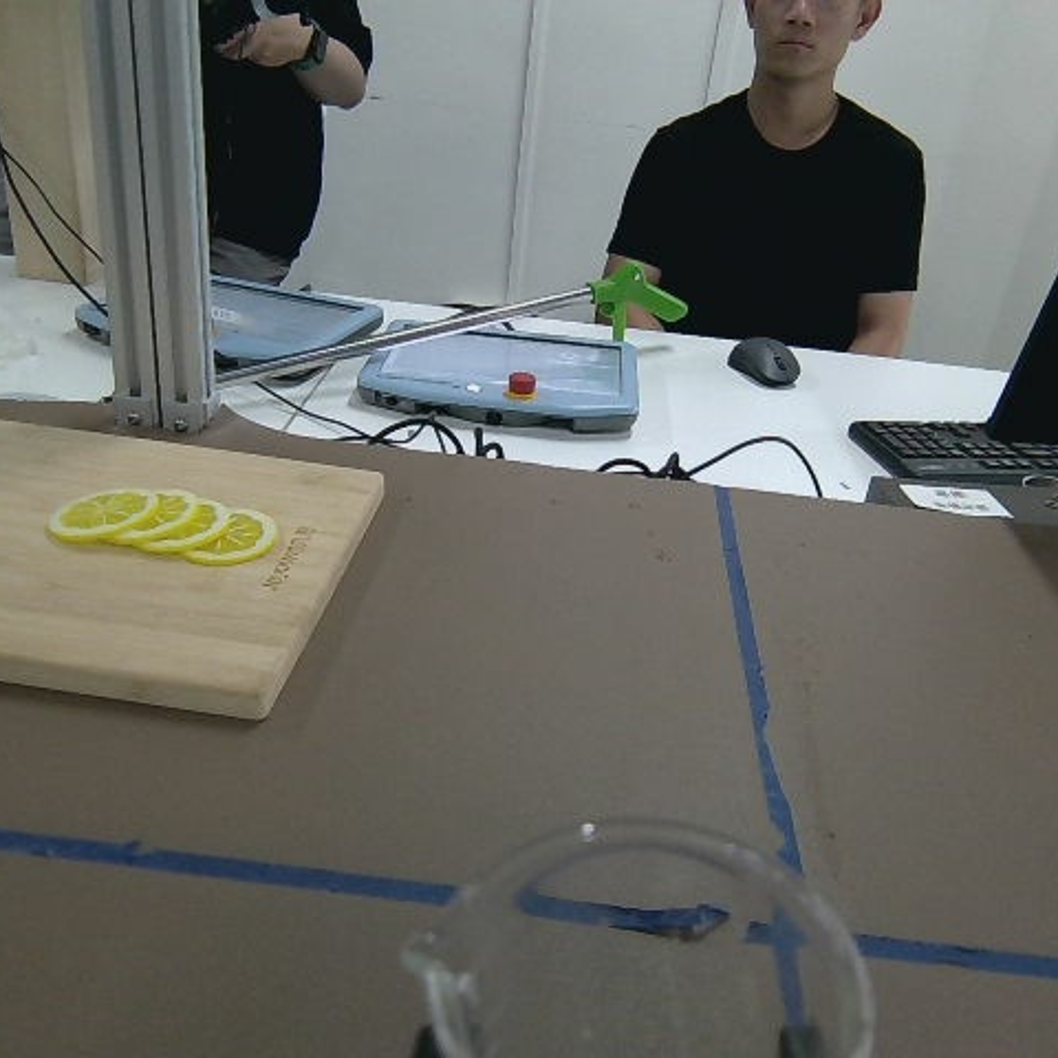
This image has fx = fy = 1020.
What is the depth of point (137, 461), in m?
0.65
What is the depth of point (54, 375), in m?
1.06
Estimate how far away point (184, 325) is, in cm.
67.9
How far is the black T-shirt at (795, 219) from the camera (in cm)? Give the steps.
Physical size ≈ 46.6 cm
Endpoints: (624, 203), (920, 232)
Apparent size = √((920 - 624)² + (232 - 203)²) = 297 px
Distance = focal length · physical size / apparent size = 1020 · 46.6 / 297 = 160.0 cm
